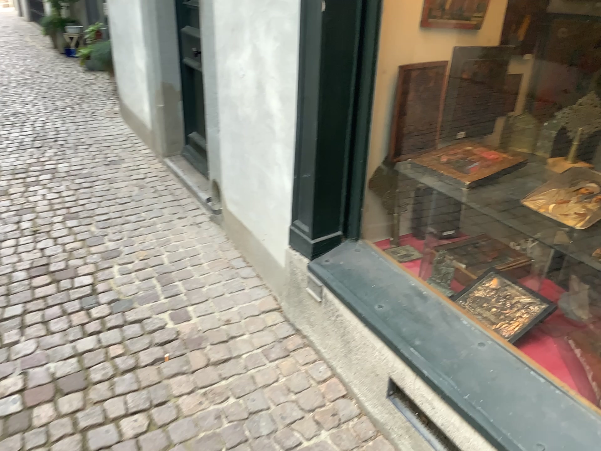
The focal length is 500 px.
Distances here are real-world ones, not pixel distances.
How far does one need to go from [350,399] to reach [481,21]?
1.56 metres

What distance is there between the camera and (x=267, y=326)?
7.46 ft

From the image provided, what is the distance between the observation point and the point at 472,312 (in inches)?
66.4

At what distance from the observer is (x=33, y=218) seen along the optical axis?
129 inches

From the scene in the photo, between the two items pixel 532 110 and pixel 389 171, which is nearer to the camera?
pixel 389 171

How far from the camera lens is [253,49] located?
2.30 m

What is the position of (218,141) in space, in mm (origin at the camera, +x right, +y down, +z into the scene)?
(-484, -532, 3141)

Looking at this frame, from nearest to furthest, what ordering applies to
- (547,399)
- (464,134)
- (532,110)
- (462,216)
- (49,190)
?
(547,399), (462,216), (464,134), (532,110), (49,190)

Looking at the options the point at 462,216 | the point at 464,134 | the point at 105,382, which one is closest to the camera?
the point at 462,216

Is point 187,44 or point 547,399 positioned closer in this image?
point 547,399

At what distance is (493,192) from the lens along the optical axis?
5.42 feet

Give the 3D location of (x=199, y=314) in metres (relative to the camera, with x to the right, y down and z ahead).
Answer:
(-0.45, 0.42, 2.35)

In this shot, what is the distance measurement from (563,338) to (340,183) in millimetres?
949

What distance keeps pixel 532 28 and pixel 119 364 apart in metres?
2.23

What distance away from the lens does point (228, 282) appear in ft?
8.55

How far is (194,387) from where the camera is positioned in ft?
6.39

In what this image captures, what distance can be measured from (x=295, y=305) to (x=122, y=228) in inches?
57.1

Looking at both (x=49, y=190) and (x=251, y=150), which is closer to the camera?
(x=251, y=150)

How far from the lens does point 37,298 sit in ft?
8.12

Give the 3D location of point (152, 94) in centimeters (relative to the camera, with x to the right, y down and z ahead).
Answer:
(-120, -110, 419)

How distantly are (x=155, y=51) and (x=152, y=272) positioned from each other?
209 cm

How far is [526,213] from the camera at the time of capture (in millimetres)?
1479

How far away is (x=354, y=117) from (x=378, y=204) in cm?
41
